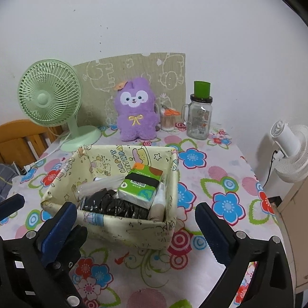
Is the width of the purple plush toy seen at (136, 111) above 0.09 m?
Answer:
yes
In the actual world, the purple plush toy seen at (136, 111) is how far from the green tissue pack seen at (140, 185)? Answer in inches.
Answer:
Close to 11.4 in.
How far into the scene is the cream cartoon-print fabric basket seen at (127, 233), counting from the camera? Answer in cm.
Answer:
Approximately 16.7 cm.
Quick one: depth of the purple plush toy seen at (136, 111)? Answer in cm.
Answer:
About 43.5 cm.
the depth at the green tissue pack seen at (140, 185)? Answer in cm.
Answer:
Close to 21.9 cm.
